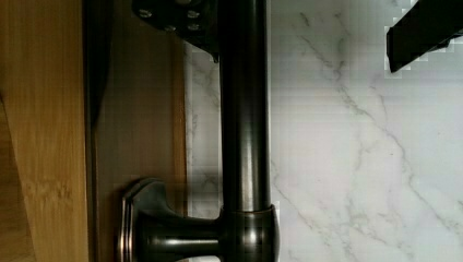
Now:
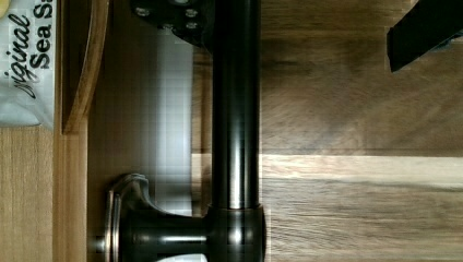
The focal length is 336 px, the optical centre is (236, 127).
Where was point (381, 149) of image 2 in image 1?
out of view
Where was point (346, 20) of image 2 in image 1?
out of view
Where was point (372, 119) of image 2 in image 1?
out of view
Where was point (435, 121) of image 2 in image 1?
out of view
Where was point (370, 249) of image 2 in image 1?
out of view
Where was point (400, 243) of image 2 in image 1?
out of view
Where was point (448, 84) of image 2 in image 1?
out of view
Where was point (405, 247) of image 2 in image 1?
out of view
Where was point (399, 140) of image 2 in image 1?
out of view
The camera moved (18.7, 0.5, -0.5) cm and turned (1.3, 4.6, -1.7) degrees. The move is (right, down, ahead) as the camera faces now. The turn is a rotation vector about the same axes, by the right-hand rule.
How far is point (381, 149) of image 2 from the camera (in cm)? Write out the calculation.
In image 1: out of view, so can't triangulate
Depth ≈ 20.8 cm
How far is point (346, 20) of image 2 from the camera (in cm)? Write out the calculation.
In image 1: out of view, so can't triangulate
Depth ≈ 21.0 cm
